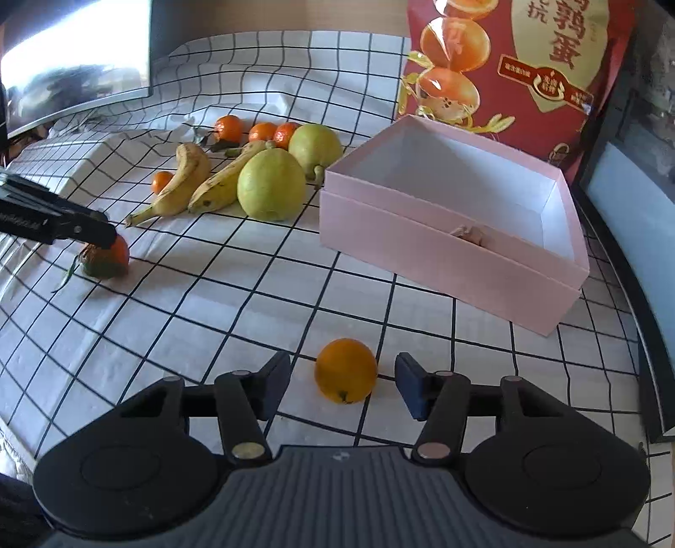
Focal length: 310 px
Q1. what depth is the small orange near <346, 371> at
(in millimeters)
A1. Roughly 150 millimeters

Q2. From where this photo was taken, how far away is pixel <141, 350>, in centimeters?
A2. Roughly 17.9 centimeters

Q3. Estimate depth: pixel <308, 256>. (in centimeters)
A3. Roughly 24.9 centimeters

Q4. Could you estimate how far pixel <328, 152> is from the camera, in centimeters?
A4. Roughly 30.2 centimeters

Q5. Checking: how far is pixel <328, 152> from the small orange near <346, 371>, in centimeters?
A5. Roughly 23.3 centimeters

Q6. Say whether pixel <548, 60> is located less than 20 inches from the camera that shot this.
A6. Yes

